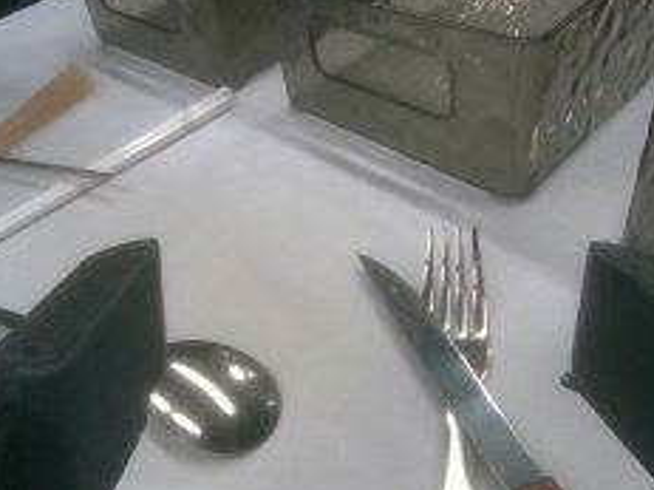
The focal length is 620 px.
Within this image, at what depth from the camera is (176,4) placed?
1.127ft

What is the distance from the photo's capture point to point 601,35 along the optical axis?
9.82 inches

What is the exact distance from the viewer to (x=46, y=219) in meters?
0.304

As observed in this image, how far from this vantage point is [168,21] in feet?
1.186

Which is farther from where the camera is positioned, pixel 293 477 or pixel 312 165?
pixel 312 165

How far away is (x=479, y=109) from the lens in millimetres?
246

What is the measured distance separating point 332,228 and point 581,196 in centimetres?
10.8

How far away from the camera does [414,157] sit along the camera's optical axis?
0.295 m

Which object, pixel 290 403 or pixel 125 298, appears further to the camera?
pixel 290 403

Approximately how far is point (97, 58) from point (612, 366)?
42.0cm

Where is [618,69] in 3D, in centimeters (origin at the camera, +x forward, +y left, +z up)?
(27.9, -13.2, 8.0)

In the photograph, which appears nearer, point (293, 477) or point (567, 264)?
point (293, 477)

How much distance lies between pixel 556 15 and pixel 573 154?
5.64 inches

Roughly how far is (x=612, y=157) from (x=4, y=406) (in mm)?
280

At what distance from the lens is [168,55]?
15.26 inches

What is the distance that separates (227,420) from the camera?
8.06 inches

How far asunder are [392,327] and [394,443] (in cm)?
4.6

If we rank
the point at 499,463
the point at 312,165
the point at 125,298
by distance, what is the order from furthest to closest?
the point at 312,165
the point at 499,463
the point at 125,298

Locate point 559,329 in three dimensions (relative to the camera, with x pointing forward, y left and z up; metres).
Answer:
(0.220, -0.082, -0.030)

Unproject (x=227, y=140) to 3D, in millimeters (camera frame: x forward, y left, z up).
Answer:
(332, 54, 57)

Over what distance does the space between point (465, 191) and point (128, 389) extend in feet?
0.722

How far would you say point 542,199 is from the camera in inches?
10.57

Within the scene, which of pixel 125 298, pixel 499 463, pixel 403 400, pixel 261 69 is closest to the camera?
pixel 125 298
